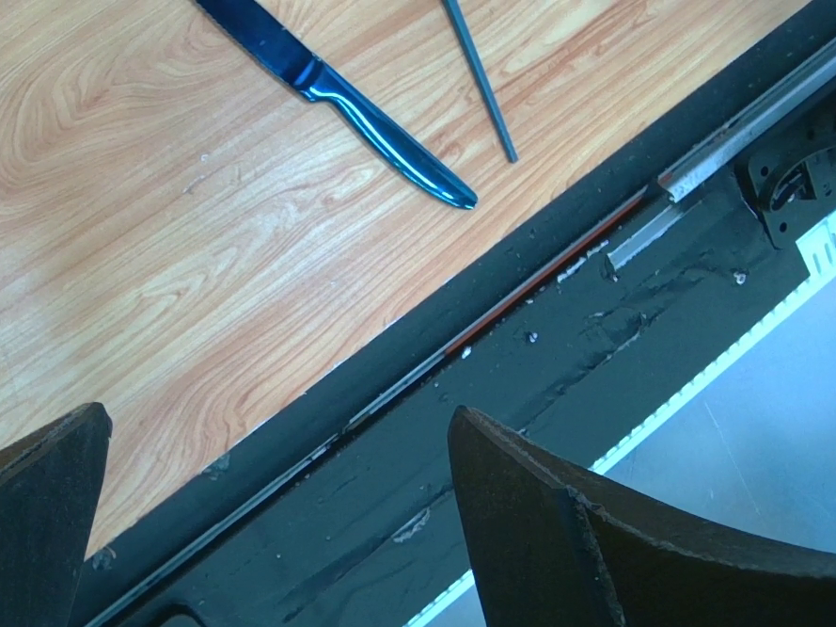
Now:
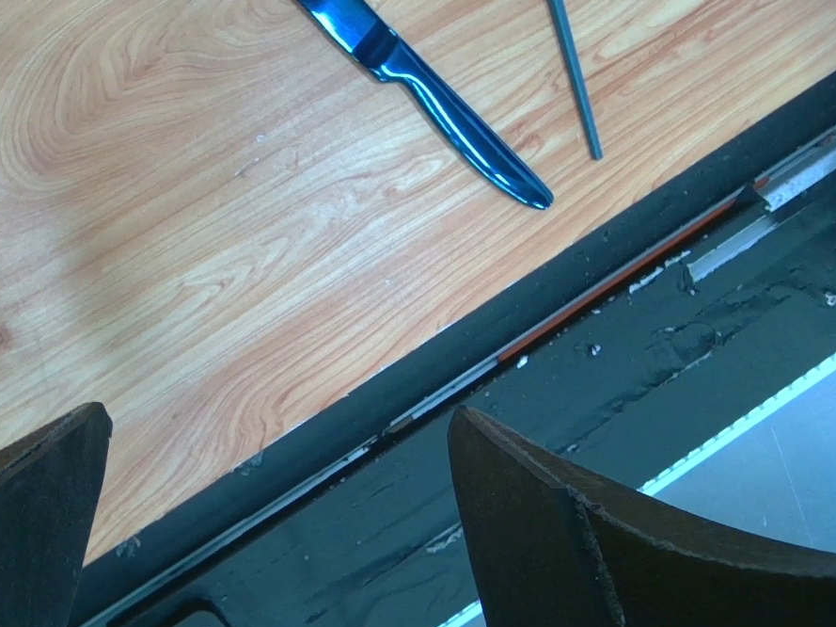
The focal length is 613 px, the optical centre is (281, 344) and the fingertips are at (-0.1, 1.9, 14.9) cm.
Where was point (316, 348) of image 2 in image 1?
[271, 350]
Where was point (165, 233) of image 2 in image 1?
[122, 248]
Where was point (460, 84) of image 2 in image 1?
[382, 101]
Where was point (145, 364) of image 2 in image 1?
[110, 374]
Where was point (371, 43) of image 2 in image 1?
[299, 68]
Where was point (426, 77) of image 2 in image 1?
[352, 96]
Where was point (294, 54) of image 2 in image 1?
[230, 81]
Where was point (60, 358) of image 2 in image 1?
[28, 372]
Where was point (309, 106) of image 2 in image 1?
[247, 127]
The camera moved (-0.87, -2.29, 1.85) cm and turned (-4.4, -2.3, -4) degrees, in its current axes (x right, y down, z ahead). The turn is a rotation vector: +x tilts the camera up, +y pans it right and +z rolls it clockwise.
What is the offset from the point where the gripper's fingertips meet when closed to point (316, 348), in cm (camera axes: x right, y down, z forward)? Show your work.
Same point in image 1: (271, 350)
Lens distortion: small
With the camera's turn undone = (271, 350) rotated by (4.4, 2.3, 4) degrees = (297, 303)
Disparity in y = 303 - 348 = -45 px
Pixels from centre = 303 - 344 = -41 px
Depth = (focal length * move down - pixels from centre * move ahead) / disparity = (613 * (-2.29) - (-41) * 1.85) / (-45) = (-1403.77 - (-75.85)) / (-45) = -1327.92 / (-45) = 29.5 cm
Right of the camera = (x - centre x) * depth / focal length = (316 - 281) * 29.5 / 613 = 1.7 cm
Down from the camera = (y - centre y) * depth / focal length = (348 - 344) * 29.5 / 613 = 0.2 cm
From the fingertips = (right, down, depth) - fingertips = (1.7, 0.2, 29.5) - (-0.1, 1.9, 14.9) = (1.8, -1.7, 14.6) cm
Would the fingertips close on that exact spot? no
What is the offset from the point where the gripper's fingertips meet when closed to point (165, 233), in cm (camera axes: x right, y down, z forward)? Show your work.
Same point in image 1: (122, 248)
Lens distortion: small
With the camera's turn undone = (122, 248) rotated by (4.4, 2.3, 4) degrees = (154, 190)
Disparity in y = 190 - 233 = -43 px
Pixels from centre = 190 - 344 = -154 px
Depth = (focal length * move down - pixels from centre * move ahead) / disparity = (613 * (-2.29) - (-154) * 1.85) / (-43) = (-1403.77 - (-284.9)) / (-43) = -1118.87 / (-43) = 26.0 cm
Right of the camera = (x - centre x) * depth / focal length = (165 - 281) * 26.0 / 613 = -4.9 cm
Down from the camera = (y - centre y) * depth / focal length = (233 - 344) * 26.0 / 613 = -4.7 cm
From the fingertips = (right, down, depth) - fingertips = (-4.9, -4.7, 26.0) - (-0.1, 1.9, 14.9) = (-4.8, -6.6, 11.1) cm
Would the fingertips close on that exact spot? no
